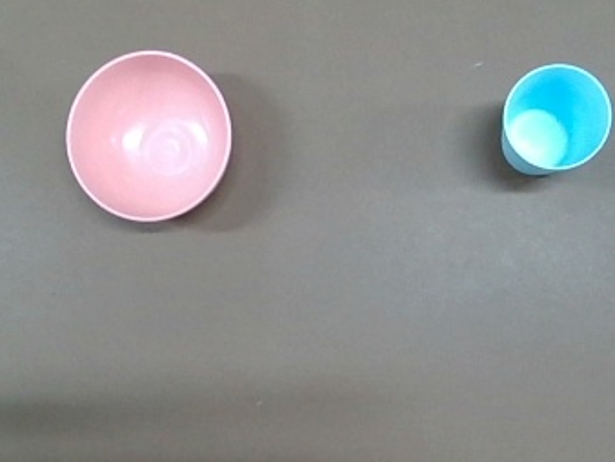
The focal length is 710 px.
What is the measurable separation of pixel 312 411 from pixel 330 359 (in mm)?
48

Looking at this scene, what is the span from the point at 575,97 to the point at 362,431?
316mm

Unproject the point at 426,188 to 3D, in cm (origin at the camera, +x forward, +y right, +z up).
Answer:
(59.4, 10.1, 3.5)

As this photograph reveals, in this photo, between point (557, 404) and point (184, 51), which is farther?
point (184, 51)

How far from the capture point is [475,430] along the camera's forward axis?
22.39 inches

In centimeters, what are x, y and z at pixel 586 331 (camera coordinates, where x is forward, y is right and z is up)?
(56.5, 23.1, -8.3)

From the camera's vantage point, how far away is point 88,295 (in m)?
0.624

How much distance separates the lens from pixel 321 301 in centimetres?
59.7

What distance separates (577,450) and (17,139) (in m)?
0.553

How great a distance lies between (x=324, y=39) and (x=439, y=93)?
0.354 ft

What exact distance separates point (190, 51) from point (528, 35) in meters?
0.286

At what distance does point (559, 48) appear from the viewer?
1.939 ft

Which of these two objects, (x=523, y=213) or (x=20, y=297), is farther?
(x=20, y=297)

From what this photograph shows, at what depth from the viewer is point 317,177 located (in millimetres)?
607

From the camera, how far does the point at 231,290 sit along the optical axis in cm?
60.8

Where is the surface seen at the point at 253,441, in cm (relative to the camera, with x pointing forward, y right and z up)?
(59.2, -4.6, -18.1)

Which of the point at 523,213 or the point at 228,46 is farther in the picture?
the point at 228,46

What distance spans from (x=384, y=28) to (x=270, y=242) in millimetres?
205

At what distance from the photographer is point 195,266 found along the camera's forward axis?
2.013 ft

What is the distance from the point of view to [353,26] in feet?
2.020

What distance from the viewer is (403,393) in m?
0.580
